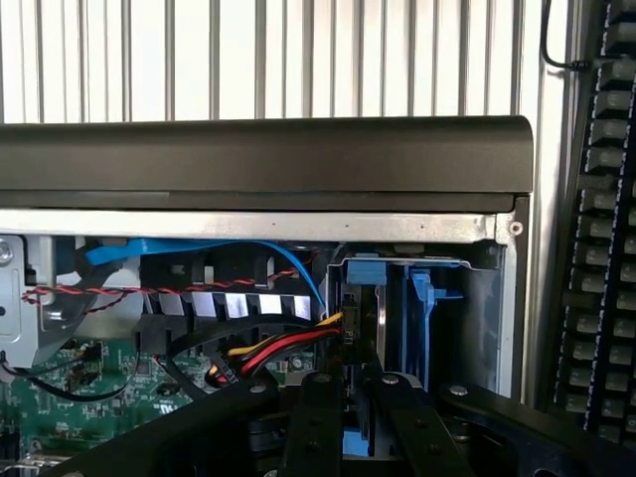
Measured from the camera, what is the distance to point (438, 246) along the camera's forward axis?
164mm

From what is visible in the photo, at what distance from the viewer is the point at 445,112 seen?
1.036ft

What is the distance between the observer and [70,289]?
0.569ft

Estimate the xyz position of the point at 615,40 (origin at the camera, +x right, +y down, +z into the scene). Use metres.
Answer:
(0.202, -0.137, 0.263)

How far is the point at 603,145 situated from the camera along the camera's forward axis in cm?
27.2

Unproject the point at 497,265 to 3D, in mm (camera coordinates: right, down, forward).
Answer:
(71, 9, 155)

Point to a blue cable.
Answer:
(196, 244)

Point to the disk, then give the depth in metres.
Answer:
(364,298), 0.170 metres

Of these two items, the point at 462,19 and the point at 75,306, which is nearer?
the point at 75,306

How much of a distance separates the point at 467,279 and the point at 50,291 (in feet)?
0.641

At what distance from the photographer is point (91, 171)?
6.33 inches

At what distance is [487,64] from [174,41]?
0.862 ft

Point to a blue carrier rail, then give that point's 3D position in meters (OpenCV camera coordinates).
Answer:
(430, 298), at (0.051, 0.025, 0.177)

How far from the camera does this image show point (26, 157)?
16.4 centimetres

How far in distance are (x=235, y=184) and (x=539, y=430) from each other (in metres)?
0.124

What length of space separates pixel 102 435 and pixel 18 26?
0.373 meters

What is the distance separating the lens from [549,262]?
30.6 cm

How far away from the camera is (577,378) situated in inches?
10.81

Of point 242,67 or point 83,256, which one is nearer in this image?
point 83,256

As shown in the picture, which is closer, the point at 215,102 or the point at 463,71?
the point at 463,71
